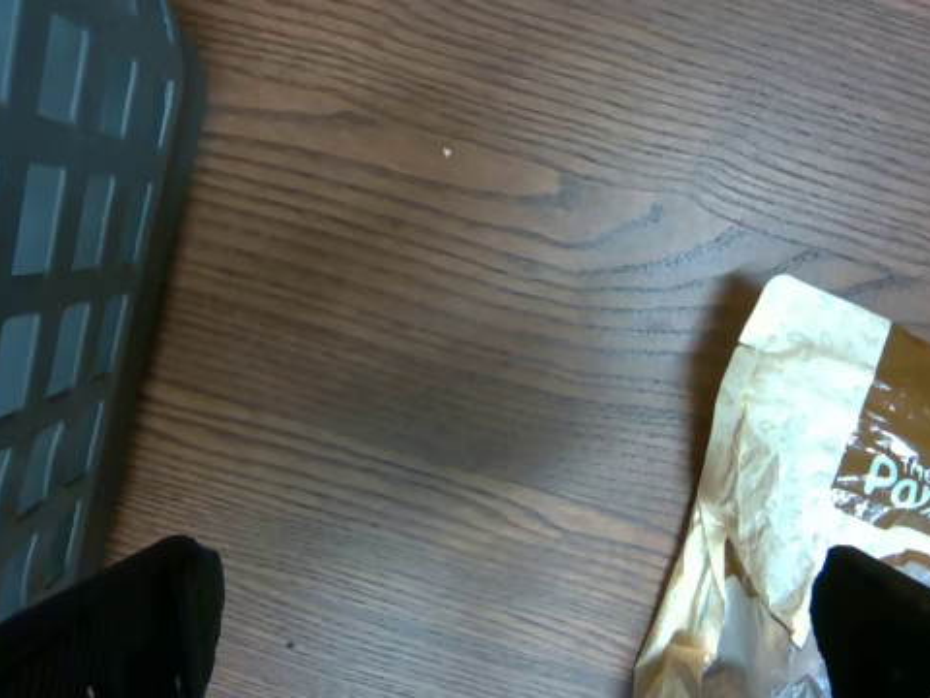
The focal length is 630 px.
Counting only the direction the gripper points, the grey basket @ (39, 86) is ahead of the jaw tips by 8 centimeters.
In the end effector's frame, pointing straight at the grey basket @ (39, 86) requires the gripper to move up.
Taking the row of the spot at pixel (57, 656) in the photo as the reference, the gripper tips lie above it.
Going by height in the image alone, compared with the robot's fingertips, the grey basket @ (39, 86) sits higher.
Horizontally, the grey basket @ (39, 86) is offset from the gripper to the left.
